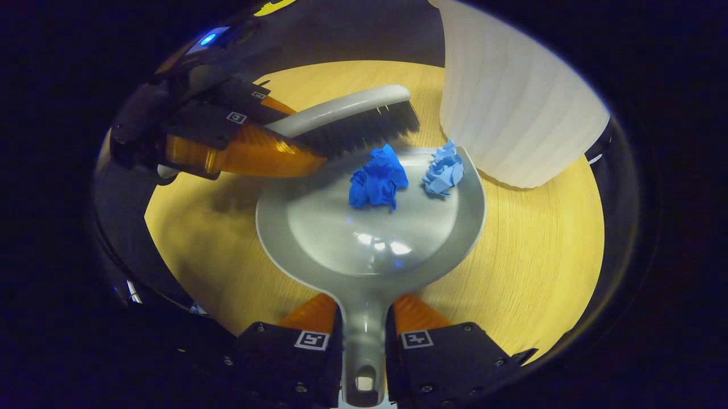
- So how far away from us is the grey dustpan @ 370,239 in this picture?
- 16.7 cm
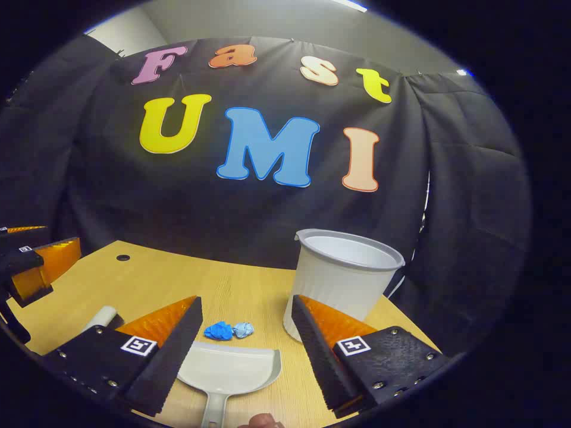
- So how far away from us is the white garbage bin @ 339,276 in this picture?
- 26.7 cm
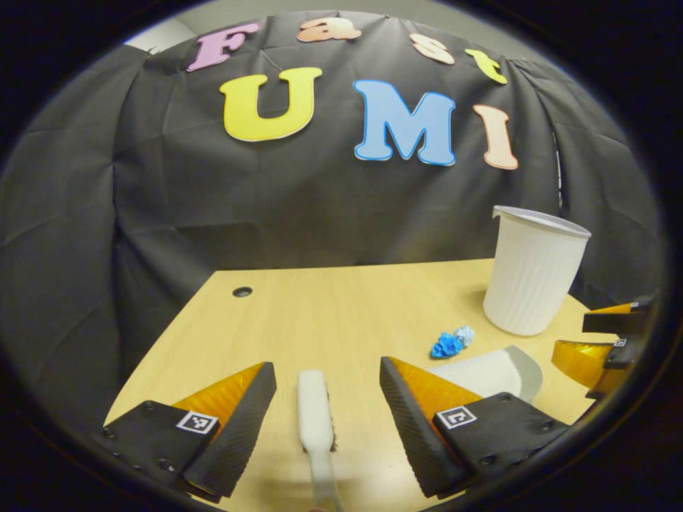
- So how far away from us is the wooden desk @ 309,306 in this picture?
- 50.3 cm
